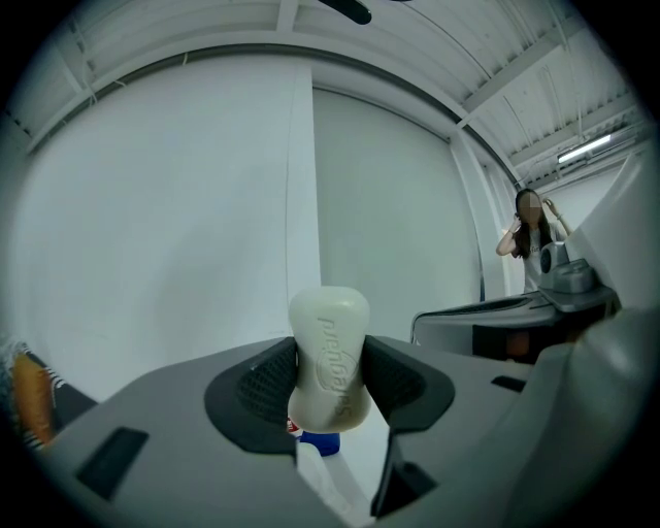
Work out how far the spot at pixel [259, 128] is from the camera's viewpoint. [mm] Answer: It's roughly 481 millimetres from the lens.
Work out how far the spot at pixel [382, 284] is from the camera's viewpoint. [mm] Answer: It's roughly 736 millimetres from the lens.
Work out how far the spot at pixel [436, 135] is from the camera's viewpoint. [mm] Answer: It's roughly 1274 millimetres from the lens.
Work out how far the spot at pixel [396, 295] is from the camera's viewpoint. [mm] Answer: It's roughly 757 millimetres from the lens.
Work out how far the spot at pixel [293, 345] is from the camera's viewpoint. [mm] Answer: It's roughly 83 millimetres from the lens.
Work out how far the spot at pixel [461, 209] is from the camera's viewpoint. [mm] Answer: It's roughly 1149 millimetres from the lens.
